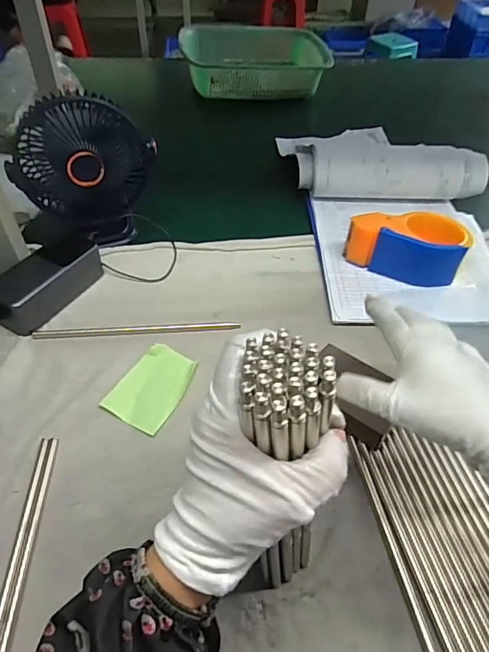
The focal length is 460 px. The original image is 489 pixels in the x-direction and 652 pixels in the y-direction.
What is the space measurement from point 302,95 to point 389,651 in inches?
38.11

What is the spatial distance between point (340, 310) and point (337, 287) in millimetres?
39

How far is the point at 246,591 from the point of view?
0.340m

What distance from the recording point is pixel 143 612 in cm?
21.1

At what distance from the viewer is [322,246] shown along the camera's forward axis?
2.018ft

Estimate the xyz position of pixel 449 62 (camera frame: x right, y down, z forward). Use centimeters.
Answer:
(52.2, -67.0, 116.9)

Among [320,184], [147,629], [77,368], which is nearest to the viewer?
[147,629]

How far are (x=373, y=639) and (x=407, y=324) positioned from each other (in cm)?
22.6

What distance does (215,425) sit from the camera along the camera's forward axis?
8.53 inches

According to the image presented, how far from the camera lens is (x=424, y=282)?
1.860ft

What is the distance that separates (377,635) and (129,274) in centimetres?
45.3

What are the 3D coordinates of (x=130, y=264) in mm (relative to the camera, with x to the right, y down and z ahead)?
(-147, -80, 593)

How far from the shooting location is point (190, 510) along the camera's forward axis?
0.219 meters

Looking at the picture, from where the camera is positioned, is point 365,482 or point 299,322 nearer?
point 365,482

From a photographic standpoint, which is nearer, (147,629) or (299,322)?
(147,629)

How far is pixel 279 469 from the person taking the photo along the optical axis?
0.687 feet

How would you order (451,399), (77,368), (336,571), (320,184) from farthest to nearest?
(320,184)
(77,368)
(336,571)
(451,399)

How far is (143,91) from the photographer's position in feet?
3.398

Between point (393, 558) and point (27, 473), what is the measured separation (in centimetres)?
31.2

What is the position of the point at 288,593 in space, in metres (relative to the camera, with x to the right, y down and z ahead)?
(0.032, 0.198, 0.340)

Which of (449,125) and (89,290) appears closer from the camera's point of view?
(89,290)

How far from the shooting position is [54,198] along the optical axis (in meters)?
0.558

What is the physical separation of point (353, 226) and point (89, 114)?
342mm
